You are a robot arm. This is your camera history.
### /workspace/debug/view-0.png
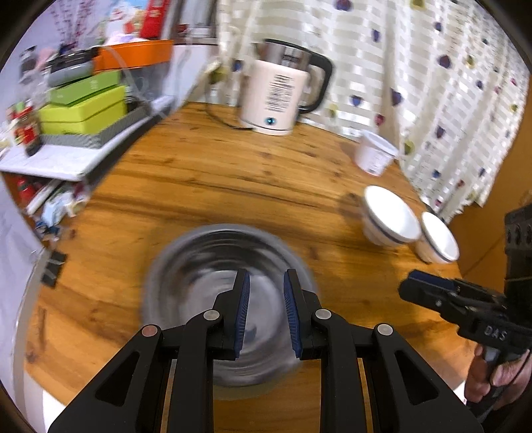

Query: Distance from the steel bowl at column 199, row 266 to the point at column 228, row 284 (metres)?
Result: 0.03
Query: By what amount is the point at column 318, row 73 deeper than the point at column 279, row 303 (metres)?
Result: 0.27
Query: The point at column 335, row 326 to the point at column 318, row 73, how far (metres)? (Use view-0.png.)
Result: 0.60
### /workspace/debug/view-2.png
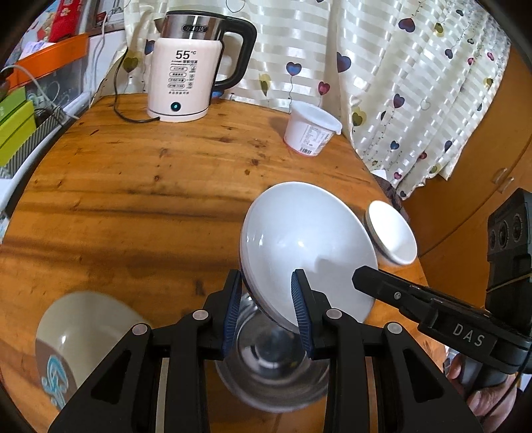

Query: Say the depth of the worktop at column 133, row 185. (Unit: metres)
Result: 0.24
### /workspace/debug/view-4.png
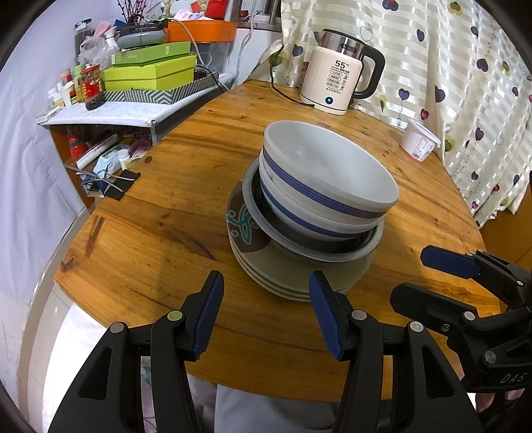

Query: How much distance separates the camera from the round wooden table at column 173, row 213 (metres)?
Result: 0.21
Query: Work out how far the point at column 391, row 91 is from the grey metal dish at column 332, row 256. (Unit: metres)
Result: 0.76
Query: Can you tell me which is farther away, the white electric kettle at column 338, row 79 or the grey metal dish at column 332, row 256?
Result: white electric kettle
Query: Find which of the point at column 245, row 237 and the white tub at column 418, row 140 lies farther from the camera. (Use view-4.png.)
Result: white tub at column 418, row 140
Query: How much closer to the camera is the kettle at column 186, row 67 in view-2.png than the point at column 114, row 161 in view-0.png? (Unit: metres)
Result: 0.11
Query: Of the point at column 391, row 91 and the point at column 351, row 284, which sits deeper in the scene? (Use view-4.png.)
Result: point at column 391, row 91
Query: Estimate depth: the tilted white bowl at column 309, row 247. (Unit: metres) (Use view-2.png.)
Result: 0.18
